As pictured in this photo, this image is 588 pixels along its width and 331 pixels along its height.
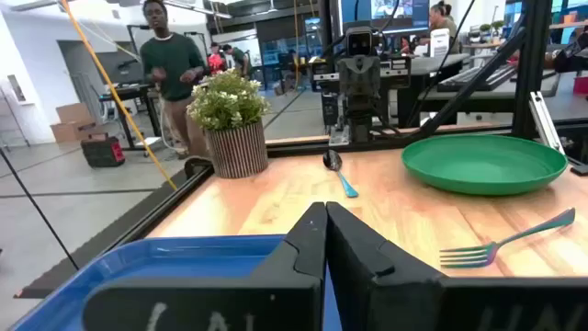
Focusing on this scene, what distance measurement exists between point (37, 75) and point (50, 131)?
37.77 inches

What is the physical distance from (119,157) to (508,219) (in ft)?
16.284

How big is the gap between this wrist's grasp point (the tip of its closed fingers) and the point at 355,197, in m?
0.435

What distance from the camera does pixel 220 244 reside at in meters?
0.415

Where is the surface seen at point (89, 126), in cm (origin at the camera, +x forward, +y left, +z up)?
(532.4, 374.0, 76.3)

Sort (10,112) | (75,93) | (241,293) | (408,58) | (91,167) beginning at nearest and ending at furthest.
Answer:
1. (241,293)
2. (408,58)
3. (91,167)
4. (10,112)
5. (75,93)

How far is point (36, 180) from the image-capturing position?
4.073 m

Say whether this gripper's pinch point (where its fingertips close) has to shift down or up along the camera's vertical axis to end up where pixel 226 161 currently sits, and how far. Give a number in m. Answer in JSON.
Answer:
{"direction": "up", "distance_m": 0.036}

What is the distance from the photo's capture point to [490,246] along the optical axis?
0.357m

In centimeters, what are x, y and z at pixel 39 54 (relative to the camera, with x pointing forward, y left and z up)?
(495.7, 432.0, 191.7)

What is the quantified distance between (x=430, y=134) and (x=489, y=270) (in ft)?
1.565

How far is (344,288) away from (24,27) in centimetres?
681.1

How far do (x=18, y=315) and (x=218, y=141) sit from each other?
1.916m

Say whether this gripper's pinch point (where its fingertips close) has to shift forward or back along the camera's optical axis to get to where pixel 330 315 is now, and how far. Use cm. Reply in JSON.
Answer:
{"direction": "forward", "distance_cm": 18.9}

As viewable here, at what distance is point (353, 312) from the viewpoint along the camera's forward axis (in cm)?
7.1

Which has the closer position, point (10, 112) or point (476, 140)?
point (476, 140)

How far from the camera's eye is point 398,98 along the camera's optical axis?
1013 mm

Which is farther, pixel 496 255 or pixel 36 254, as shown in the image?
pixel 36 254

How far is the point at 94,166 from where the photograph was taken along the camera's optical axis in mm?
4434

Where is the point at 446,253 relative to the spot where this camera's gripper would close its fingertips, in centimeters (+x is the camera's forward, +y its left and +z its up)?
(25.2, -17.4, -8.4)

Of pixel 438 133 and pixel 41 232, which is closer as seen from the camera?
pixel 438 133

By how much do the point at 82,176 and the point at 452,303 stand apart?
505.0 cm

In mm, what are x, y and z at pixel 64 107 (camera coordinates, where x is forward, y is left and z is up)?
(5247, 4133, 1097)

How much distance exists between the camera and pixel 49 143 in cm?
551.0

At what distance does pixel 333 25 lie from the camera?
105.0cm

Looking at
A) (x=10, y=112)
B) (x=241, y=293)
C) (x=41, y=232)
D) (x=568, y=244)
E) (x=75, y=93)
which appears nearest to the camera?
(x=241, y=293)

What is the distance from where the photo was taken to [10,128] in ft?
16.152
